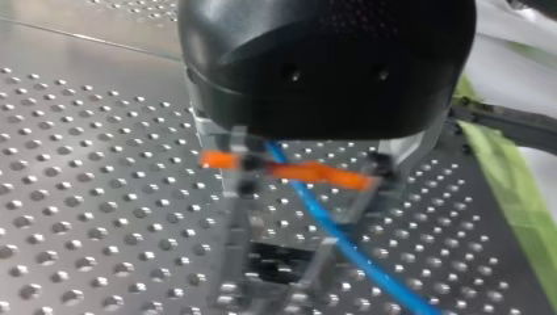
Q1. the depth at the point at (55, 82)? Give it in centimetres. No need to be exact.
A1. 31cm, roughly.

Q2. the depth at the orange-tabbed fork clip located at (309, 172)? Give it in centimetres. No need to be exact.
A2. 8cm, roughly.

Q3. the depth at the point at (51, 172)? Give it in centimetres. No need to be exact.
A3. 25cm, roughly.

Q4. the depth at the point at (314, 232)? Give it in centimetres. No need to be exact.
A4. 27cm, roughly.

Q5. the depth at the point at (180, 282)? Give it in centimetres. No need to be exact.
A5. 23cm, roughly.

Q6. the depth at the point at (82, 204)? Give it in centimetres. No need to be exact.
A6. 24cm, roughly.

